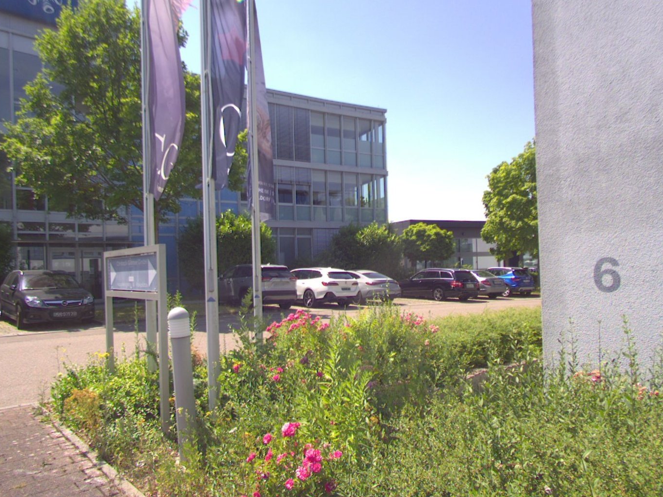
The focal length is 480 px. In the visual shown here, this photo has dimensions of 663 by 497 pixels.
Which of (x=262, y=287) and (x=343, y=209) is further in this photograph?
(x=343, y=209)

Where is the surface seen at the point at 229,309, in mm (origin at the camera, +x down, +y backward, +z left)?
(2066, -16654, 3512)

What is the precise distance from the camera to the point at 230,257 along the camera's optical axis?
2241cm

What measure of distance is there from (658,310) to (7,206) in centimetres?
2776

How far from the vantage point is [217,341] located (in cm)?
1077

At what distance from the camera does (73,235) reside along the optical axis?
870 inches

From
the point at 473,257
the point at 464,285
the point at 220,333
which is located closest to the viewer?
the point at 220,333

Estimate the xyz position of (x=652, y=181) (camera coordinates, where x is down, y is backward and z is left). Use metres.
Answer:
(-0.70, -5.27, -3.47)

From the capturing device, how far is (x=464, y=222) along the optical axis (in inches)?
1922

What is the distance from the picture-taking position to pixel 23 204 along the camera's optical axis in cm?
2498

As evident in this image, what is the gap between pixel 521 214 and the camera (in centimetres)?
2752

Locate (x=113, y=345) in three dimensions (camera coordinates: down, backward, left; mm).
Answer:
(1971, -10071, 4581)

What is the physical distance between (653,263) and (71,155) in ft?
47.1

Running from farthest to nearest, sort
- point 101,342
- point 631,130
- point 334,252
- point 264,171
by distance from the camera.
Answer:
point 334,252 > point 101,342 > point 264,171 > point 631,130

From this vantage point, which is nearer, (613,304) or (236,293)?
(613,304)

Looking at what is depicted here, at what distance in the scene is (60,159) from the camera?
54.9ft

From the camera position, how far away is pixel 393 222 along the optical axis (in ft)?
94.4

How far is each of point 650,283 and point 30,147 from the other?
51.8 feet

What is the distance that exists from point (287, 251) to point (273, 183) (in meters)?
22.1

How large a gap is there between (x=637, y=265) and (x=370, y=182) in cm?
2765

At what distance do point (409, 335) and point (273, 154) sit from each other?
3.49 m

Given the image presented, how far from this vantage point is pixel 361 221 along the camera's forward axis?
32.1 meters
